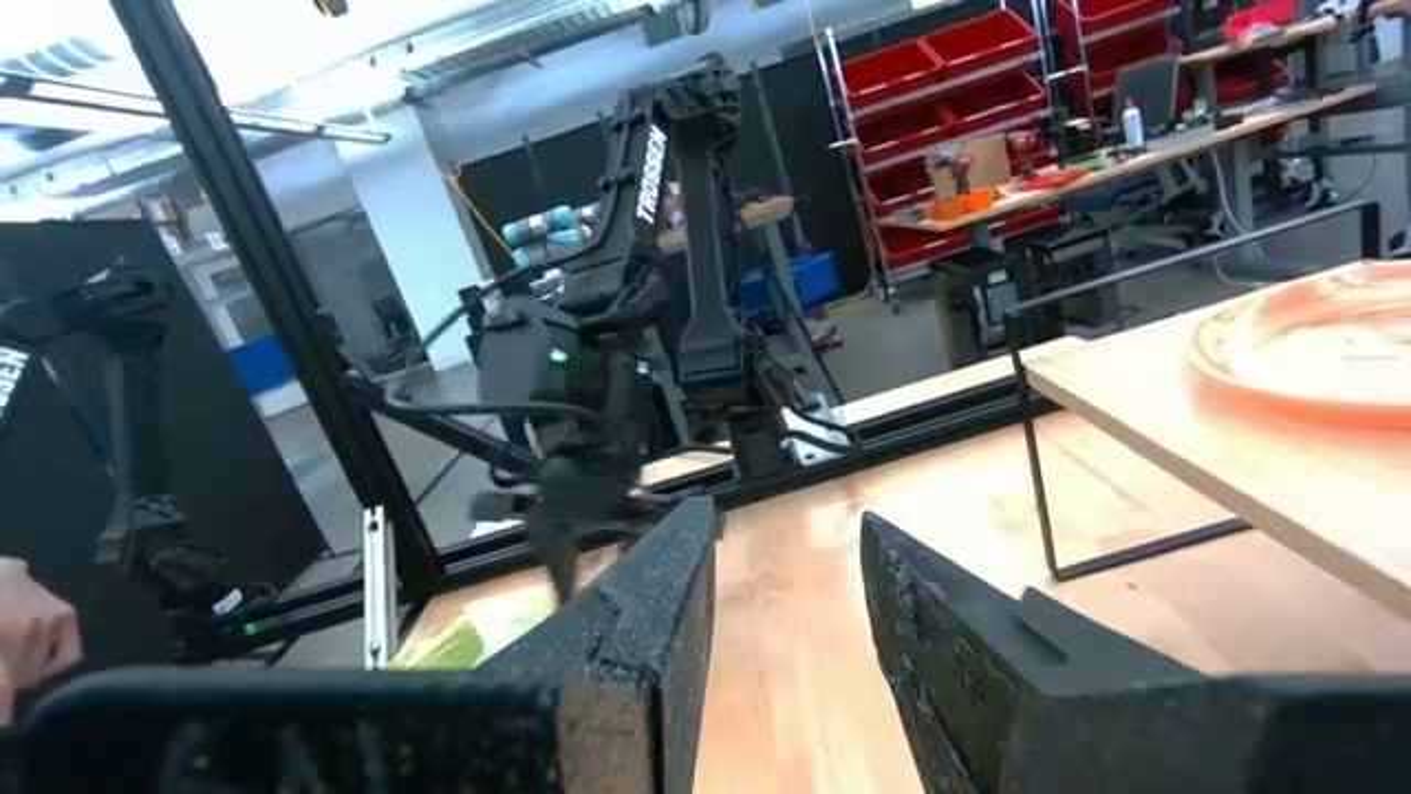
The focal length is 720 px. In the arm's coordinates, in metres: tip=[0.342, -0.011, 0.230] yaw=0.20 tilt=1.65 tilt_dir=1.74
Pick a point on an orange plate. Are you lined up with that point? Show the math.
Orange plate: at (1301, 353)
Spot straight below the gripper: below the image
Offset right in the image: about 0.229 m
Offset up in the image: about 0.199 m
Image right, in the arm's axes = (cos(yaw), sin(yaw)) = (cos(0.20), sin(0.20)) = (0.980, 0.199)
Image up, in the arm's axes = (-sin(yaw), cos(yaw)) = (-0.199, 0.980)
Move = offset right * image right + offset up * image up = 0.229 * (0.980, 0.199) + 0.199 * (-0.199, 0.980) = (0.185, 0.241) m
New position = tip + move = (0.342, -0.011) + (0.185, 0.241) = (0.527, 0.230) m
Distance to move = sqrt(0.185^2 + 0.241^2) = 0.304 m
Lined up (within 0.02 m)? 0.304 >= 0.02, so no
